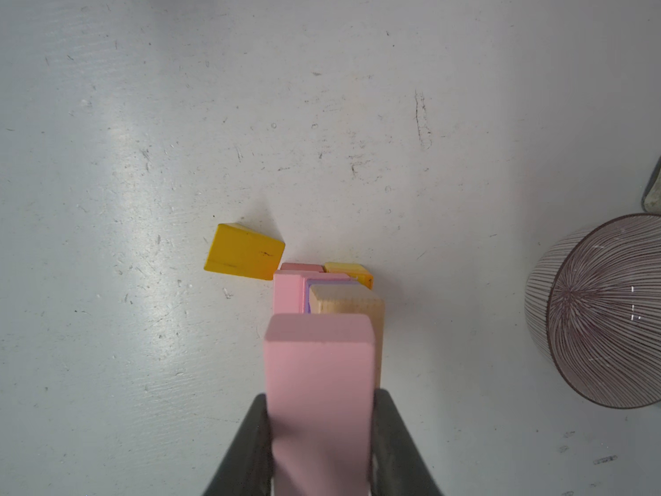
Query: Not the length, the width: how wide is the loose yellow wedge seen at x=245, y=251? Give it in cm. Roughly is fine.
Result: 3cm or so.
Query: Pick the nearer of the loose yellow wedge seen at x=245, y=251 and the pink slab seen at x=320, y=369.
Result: Closer: the pink slab
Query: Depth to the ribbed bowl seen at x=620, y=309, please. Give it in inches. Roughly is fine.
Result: Roughly 8in from the viewpoint.
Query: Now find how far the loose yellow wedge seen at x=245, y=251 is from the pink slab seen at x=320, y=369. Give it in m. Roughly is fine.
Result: They're about 0.14m apart.
